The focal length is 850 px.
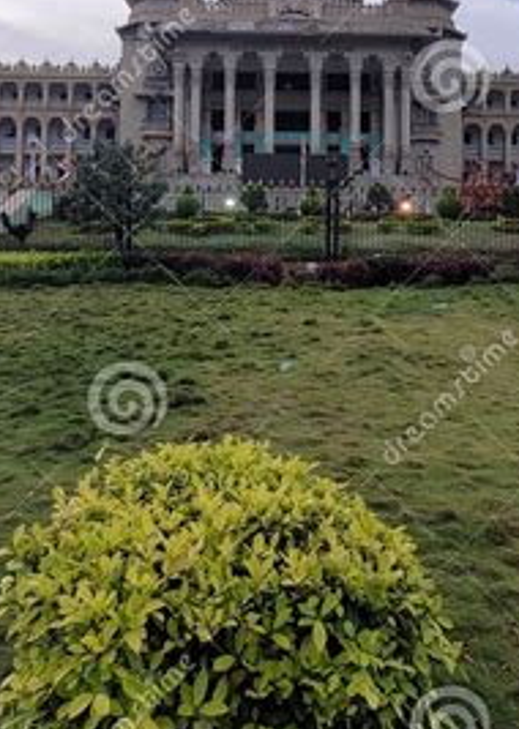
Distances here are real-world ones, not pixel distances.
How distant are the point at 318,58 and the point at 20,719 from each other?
54412mm

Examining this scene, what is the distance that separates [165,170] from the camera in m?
43.6

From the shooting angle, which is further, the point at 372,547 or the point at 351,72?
the point at 351,72

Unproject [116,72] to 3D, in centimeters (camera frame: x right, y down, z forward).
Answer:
(-1170, -2406, 6740)

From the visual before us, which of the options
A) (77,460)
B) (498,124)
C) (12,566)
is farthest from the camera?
(498,124)

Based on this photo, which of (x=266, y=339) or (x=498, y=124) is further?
(x=498, y=124)

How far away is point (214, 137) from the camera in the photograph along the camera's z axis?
56.2 meters

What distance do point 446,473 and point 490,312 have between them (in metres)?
7.26

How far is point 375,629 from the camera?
261 cm

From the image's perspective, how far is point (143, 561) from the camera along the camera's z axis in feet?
8.44

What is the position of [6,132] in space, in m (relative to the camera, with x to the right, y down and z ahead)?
(-22.15, -20.62, 73.38)

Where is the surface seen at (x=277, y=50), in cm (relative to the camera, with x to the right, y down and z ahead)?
(116, -2030, 5246)

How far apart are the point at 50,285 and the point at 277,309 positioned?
4.93 metres

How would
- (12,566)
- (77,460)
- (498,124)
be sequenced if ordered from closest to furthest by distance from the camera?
(12,566)
(77,460)
(498,124)

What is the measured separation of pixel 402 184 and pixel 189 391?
3291cm

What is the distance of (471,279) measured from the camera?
51.3 ft

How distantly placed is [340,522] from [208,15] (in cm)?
5499

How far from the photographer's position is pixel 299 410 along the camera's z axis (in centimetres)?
739

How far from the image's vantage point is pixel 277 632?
95.6 inches

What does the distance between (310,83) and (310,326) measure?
48499 millimetres

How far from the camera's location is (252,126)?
57384mm

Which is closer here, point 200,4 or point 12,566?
point 12,566

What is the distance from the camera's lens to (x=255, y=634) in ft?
7.88
